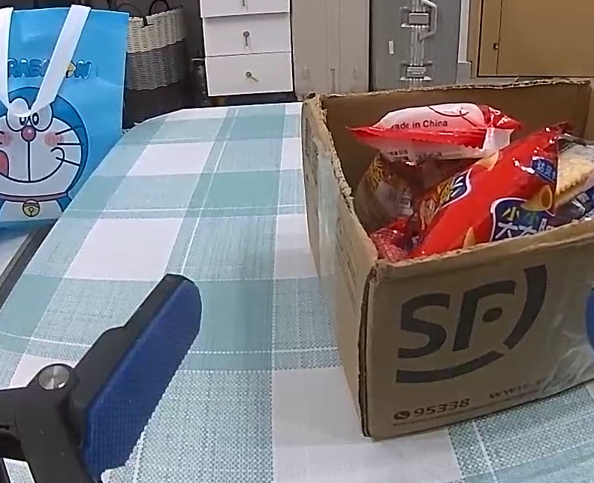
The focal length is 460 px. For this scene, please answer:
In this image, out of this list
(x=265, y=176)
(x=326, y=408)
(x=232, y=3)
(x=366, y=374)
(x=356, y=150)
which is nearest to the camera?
(x=366, y=374)

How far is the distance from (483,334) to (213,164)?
1.247 feet

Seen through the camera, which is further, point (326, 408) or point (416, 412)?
point (326, 408)

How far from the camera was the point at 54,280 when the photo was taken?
33.6 centimetres

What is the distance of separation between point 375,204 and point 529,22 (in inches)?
101.86

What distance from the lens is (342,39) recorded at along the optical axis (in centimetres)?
171.1

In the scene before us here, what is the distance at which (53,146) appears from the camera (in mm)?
526

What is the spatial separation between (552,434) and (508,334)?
8.1 cm

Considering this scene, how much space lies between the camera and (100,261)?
355mm

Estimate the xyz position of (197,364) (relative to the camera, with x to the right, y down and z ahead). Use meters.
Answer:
(-0.061, 0.075, 0.269)

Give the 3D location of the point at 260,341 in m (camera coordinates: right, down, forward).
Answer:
(-0.024, 0.062, 0.283)

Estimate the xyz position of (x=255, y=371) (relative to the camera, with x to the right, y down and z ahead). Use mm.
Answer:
(-26, 76, 264)

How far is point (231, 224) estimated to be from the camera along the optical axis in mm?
391

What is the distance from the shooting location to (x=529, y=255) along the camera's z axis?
146 mm

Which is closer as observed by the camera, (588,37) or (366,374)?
(366,374)

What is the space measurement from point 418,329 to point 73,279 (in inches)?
11.06

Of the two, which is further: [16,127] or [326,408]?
[16,127]

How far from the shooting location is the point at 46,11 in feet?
1.59

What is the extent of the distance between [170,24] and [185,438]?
1932mm

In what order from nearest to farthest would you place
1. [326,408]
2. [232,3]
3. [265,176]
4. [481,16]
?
[326,408] < [265,176] < [232,3] < [481,16]

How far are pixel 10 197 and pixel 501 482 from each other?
0.60 meters

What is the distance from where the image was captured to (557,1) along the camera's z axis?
2097mm

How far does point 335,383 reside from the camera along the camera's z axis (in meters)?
0.25
